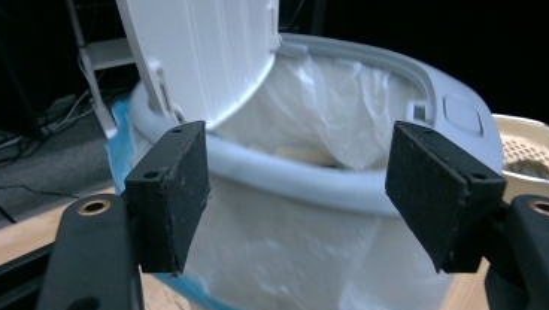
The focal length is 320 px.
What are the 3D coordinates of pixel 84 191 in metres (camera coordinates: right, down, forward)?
(-0.822, 0.158, 1.398)

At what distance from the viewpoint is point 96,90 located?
182.8cm

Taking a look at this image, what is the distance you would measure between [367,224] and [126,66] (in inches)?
92.38

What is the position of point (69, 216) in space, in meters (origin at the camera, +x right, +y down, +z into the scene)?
(-0.043, 0.013, 0.068)

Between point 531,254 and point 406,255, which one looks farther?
point 406,255

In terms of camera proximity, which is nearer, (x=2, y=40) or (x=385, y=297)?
(x=385, y=297)

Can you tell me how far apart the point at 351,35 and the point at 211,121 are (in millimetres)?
1611

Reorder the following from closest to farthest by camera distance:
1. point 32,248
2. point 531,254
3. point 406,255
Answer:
point 531,254, point 406,255, point 32,248

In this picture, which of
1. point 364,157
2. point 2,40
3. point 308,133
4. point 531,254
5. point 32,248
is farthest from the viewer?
point 2,40

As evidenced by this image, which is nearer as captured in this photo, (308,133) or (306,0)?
(308,133)

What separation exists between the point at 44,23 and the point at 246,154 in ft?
6.862

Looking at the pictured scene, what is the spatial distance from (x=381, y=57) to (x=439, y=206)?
20.7 cm

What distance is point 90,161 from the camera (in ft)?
5.125

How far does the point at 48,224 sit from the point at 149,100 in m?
0.359

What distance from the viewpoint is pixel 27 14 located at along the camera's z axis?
162.2cm

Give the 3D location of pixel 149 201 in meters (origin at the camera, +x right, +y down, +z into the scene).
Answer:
(-0.028, 0.011, 0.073)

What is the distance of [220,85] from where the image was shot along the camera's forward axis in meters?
0.213

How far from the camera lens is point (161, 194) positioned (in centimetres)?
7.2

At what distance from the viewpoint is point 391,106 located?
0.828 feet

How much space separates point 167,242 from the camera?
0.249 feet

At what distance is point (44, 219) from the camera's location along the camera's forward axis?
42.0 cm

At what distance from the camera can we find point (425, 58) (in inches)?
52.17
